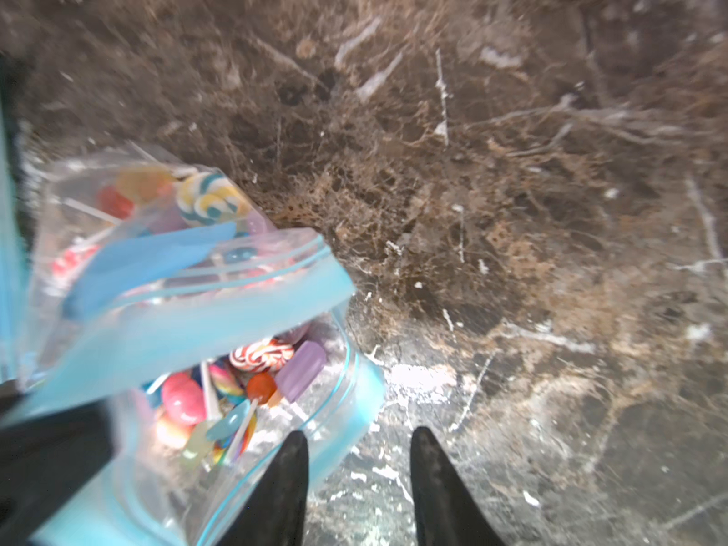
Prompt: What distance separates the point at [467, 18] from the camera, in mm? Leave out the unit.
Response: 121

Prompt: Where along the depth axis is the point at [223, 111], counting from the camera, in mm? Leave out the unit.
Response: 138

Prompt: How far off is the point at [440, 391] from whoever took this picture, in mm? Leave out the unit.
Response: 152

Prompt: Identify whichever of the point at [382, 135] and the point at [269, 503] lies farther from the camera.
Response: point at [382, 135]

